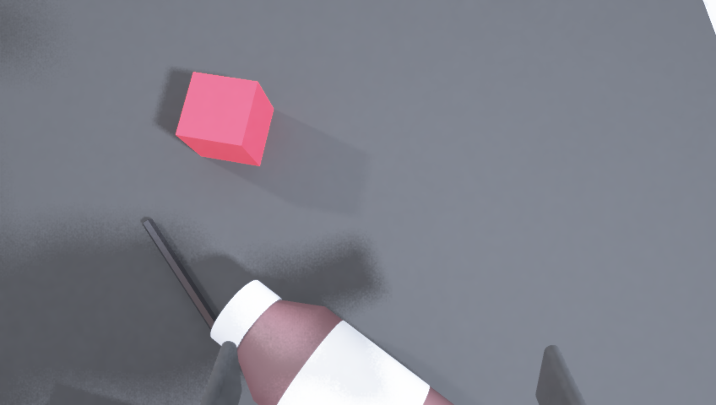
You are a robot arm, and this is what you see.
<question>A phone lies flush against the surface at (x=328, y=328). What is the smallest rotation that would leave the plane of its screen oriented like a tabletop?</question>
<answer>53°</answer>
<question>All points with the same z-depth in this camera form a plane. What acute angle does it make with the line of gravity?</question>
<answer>76°</answer>
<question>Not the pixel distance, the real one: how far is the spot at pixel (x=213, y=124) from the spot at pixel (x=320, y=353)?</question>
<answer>11.2cm</answer>
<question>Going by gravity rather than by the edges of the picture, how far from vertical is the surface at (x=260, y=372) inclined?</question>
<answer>53°</answer>
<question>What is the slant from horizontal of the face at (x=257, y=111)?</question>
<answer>90°</answer>
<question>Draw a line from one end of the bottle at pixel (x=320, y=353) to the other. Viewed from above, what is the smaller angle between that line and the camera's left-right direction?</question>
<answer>36°</answer>
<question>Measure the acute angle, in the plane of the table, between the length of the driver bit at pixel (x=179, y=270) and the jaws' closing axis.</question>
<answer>53°</answer>
